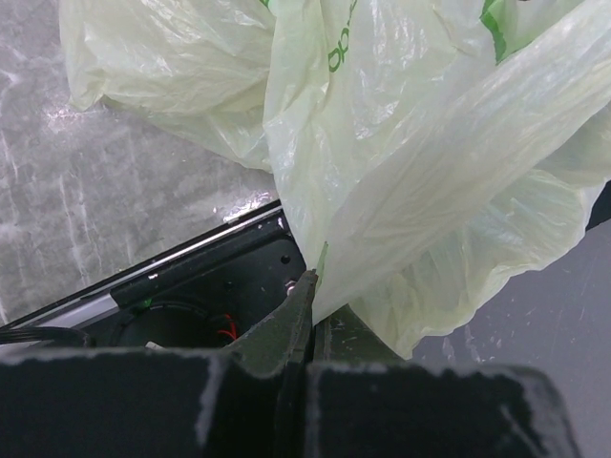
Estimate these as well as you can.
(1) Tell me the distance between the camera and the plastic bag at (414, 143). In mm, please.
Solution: about 93 millimetres
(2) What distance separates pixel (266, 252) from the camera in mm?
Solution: about 269 millimetres
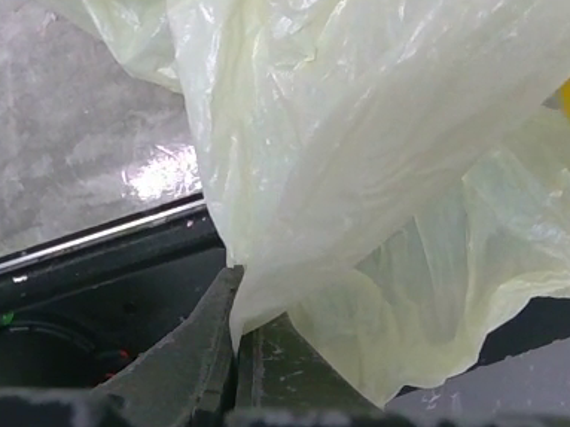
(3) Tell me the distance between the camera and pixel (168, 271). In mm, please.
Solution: about 266 millimetres
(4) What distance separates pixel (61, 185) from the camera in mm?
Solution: about 255 millimetres
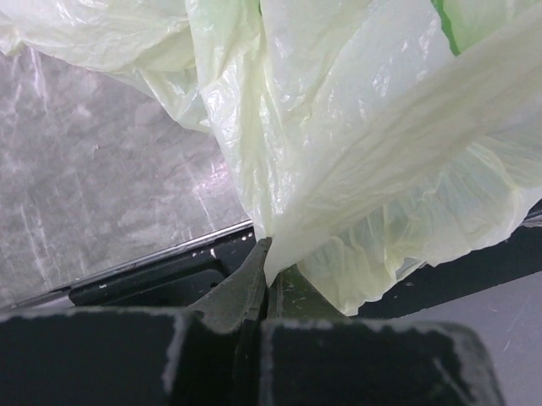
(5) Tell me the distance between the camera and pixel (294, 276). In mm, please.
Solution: about 103 millimetres
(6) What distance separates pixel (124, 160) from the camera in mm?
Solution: about 234 millimetres
